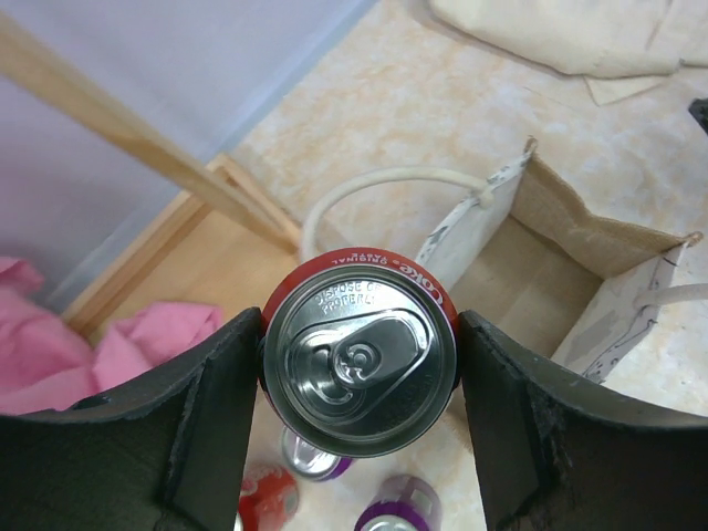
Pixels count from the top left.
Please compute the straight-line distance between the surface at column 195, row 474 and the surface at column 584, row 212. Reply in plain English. About 0.299m apart.
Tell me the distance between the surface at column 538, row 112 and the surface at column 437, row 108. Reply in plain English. Somewhere around 0.113m.
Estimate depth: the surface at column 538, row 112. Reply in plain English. Roughly 0.481m.
